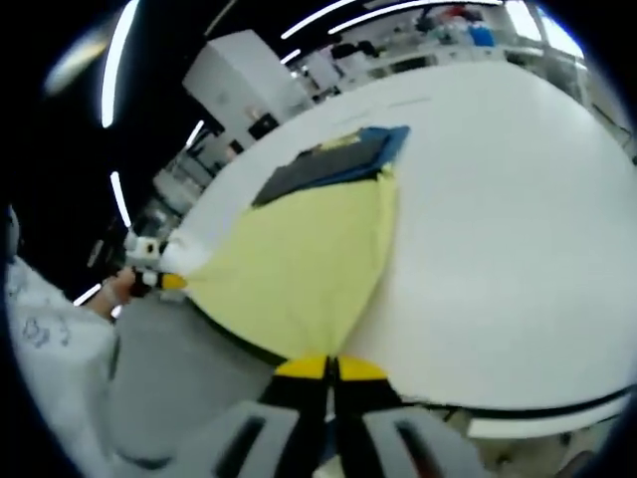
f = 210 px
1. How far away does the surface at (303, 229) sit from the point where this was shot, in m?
0.257 meters
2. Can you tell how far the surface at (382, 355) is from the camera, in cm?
14.1 centimeters
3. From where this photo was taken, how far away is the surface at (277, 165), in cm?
58.2 centimeters
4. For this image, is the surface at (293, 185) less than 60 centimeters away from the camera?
yep
